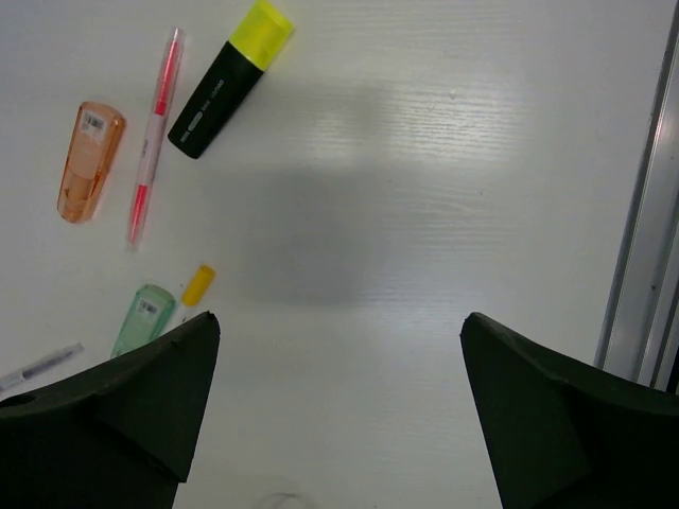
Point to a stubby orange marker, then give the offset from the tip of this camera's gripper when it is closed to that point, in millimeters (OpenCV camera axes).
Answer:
(91, 159), offset (-165, -87, 123)

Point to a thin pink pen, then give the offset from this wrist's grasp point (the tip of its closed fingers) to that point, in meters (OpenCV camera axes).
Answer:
[154, 133], offset (-0.123, -0.104, 0.122)

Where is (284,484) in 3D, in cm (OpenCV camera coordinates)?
(-5.5, 19.8, 36.5)

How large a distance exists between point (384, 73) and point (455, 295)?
0.16m

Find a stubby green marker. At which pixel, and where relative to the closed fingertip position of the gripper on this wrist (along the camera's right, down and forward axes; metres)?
[142, 318], offset (-0.148, 0.022, 0.156)

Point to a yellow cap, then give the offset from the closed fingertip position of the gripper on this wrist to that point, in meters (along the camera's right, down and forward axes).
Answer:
(261, 36), offset (-0.047, -0.152, 0.094)

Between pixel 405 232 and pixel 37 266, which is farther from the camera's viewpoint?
pixel 37 266

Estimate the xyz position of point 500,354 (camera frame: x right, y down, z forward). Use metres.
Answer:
(0.041, 0.026, 0.112)

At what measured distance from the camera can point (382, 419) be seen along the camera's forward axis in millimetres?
339

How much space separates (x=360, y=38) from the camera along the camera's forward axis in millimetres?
253

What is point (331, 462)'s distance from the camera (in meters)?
0.35

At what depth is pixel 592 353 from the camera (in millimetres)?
313

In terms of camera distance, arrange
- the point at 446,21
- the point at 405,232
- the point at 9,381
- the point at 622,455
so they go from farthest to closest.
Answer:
1. the point at 9,381
2. the point at 405,232
3. the point at 446,21
4. the point at 622,455

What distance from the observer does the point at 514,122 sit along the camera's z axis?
0.868 ft

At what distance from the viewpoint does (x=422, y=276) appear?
299 mm

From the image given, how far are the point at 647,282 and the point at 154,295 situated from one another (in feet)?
1.17

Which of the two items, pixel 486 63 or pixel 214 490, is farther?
pixel 214 490

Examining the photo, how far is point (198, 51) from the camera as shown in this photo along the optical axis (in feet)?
0.85

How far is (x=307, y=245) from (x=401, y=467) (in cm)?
20.9

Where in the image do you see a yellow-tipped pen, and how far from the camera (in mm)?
(196, 284), 303 mm

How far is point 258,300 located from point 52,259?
0.16 meters

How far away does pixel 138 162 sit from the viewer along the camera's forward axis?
0.926 ft
